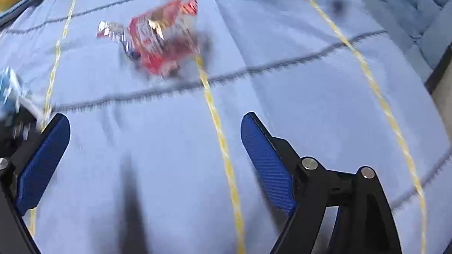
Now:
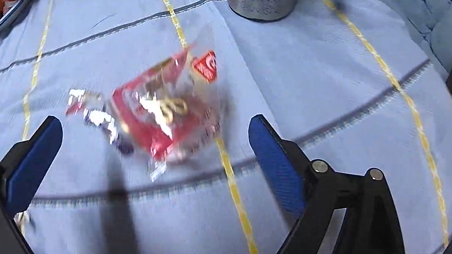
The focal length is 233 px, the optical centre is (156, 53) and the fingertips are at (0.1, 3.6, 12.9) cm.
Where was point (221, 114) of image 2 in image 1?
[202, 46]
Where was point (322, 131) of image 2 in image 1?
[278, 65]
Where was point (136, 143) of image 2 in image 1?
[141, 60]
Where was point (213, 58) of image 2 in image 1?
[195, 3]
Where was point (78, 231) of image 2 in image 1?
[91, 127]
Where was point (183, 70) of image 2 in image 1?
[177, 17]
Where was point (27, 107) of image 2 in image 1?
[59, 49]
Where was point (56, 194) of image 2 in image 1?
[77, 102]
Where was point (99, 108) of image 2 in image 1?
[120, 32]
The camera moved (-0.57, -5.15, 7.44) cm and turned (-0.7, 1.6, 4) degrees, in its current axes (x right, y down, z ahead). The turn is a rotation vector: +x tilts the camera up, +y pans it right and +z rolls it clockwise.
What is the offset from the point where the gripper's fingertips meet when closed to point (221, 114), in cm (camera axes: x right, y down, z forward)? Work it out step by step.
Match in image 1: (202, 46)
Lens distortion: small
With the camera's turn undone = (202, 46) rotated by (0.7, -1.6, -4) degrees = (195, 40)
Shift in y = 40 − 114 = -74 px
Pixels from centre = 40 − 53 = -13 px
Depth = (focal length × move down − pixels from centre × move ahead) / shift = (233 × (-5.15) − (-13) × 7.44) / (-74) = (-1199.95 − (-96.72)) / (-74) = -1103.23 / (-74) = 14.9 cm
Right of the camera ≈ 4.4 cm
Down from the camera ≈ 4.1 cm
Offset = (right, down, depth) − fingertips = (4.4, 4.1, 14.9) − (0.1, 3.6, 12.9) = (4.3, 0.5, 2.0) cm
If I closed now, would that point be between the fingertips? no
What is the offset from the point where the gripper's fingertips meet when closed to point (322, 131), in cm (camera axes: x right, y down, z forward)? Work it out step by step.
Match in image 1: (278, 65)
Lens distortion: too large to triangulate
Depth ≈ 12.0 cm
Right of the camera ≈ 11.1 cm
Down from the camera ≈ 5.2 cm
Offset = (right, down, depth) − fingertips = (11.1, 5.2, 12.0) − (0.1, 3.6, 12.9) = (11.0, 1.6, -0.9) cm
If I closed now, would that point be between the fingertips? no
